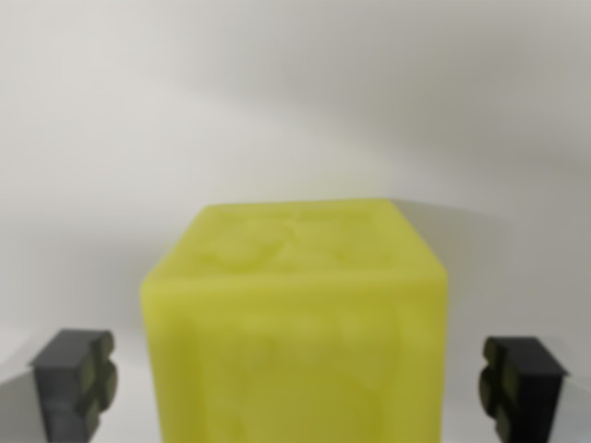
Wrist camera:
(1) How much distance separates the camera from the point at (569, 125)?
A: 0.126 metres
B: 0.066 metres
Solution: A
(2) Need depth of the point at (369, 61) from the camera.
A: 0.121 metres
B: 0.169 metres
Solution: A
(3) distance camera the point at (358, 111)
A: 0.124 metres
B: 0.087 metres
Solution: A
